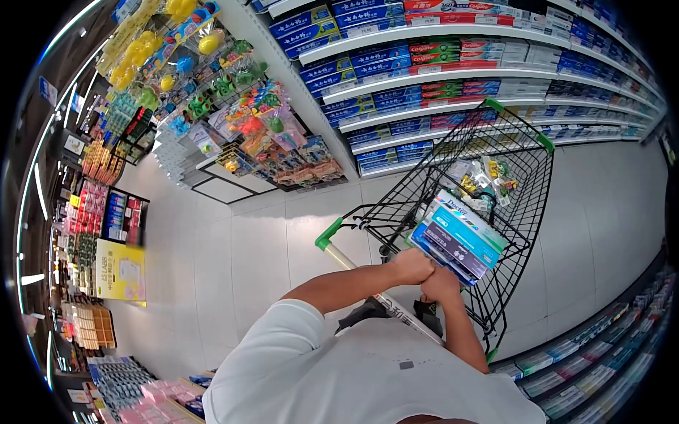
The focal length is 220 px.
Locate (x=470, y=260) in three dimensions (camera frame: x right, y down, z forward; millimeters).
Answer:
(315, 117, 459)

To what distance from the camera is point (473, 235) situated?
0.48 m

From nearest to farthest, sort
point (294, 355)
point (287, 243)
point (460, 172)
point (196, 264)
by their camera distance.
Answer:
point (294, 355) < point (460, 172) < point (287, 243) < point (196, 264)

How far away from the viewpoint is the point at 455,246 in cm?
48.2

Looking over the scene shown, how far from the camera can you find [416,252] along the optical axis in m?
0.48

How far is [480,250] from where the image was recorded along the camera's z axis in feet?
1.52

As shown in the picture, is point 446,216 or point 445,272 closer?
point 445,272

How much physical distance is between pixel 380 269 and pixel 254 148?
0.73 meters

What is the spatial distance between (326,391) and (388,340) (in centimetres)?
18.7

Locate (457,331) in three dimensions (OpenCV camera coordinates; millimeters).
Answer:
(229, 234, 343)

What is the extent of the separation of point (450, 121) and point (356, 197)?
79.6 cm

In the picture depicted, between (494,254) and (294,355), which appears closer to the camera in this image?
(294,355)

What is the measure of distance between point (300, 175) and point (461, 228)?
39.14 inches

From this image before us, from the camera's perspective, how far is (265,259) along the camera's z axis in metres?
1.63

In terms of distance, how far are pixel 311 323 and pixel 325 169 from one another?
103.9 cm

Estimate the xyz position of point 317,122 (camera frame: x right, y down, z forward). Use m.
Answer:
(-0.103, -0.406, 0.949)

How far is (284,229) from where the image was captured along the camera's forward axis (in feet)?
5.39

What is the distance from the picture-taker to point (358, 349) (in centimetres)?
26.7

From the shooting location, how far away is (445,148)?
1018mm

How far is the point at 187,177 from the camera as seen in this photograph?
1291 mm

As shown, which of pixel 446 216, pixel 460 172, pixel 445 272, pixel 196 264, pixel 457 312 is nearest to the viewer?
pixel 457 312

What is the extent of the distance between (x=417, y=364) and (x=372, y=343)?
0.08m
